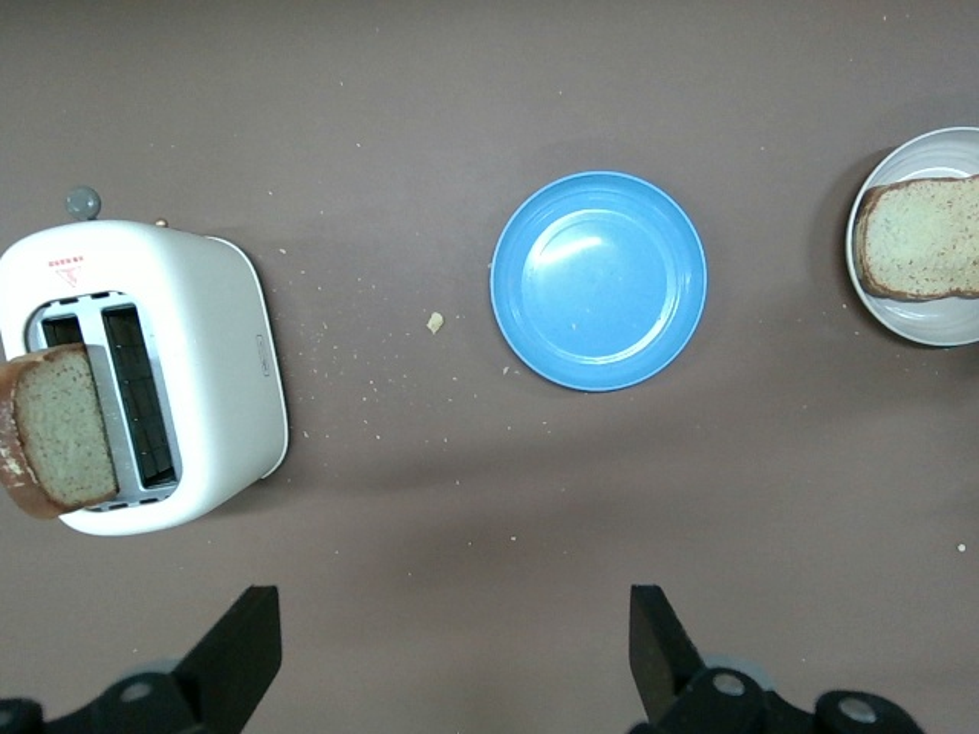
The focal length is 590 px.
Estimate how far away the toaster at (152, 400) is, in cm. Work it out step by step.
Physical size ≈ 21.4 cm
Opposite edges: (107, 220), (183, 521)
Size in the image = √((183 − 107)² + (521 − 220)²) = 310 px
Distance = focal length × physical size / size in the image = 590 × 21.4 / 310 = 40.7 cm
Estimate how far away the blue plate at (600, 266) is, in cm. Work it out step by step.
Physical size ≈ 20.0 cm
Opposite edges: (598, 172), (598, 390)
Size in the image = 390 − 172 = 218 px
Distance = focal length × physical size / size in the image = 590 × 20.0 / 218 = 54.1 cm
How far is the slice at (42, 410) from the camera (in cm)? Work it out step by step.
Physical size ≈ 10.0 cm
Opposite edges: (30, 354), (64, 510)
Size in the image = √((64 − 30)² + (510 − 354)²) = 160 px
Distance = focal length × physical size / size in the image = 590 × 10.0 / 160 = 36.9 cm
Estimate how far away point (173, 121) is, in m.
0.543
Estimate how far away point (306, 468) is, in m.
0.579
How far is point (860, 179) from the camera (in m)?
0.560
